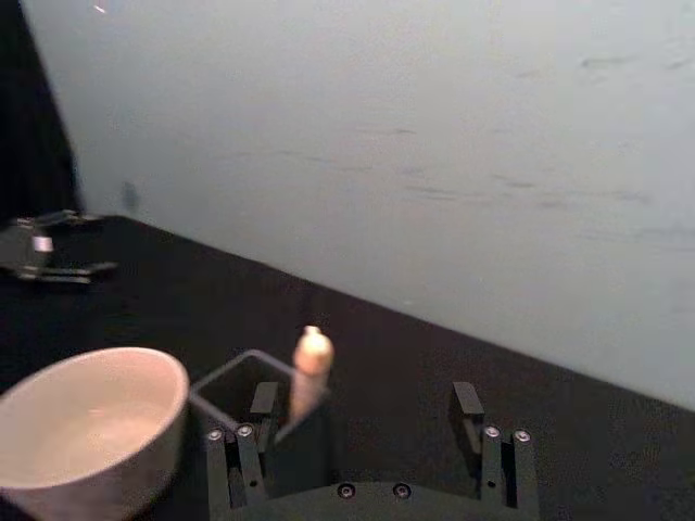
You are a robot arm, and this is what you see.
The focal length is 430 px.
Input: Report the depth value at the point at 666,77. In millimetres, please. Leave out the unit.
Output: 314
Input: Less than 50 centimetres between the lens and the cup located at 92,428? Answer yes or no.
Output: yes
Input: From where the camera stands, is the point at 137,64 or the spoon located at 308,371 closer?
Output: spoon located at 308,371
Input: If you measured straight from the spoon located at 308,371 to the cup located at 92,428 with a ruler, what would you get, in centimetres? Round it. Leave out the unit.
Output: 24
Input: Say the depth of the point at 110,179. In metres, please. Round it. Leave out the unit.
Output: 0.88
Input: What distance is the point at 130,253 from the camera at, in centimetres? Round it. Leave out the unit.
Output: 72
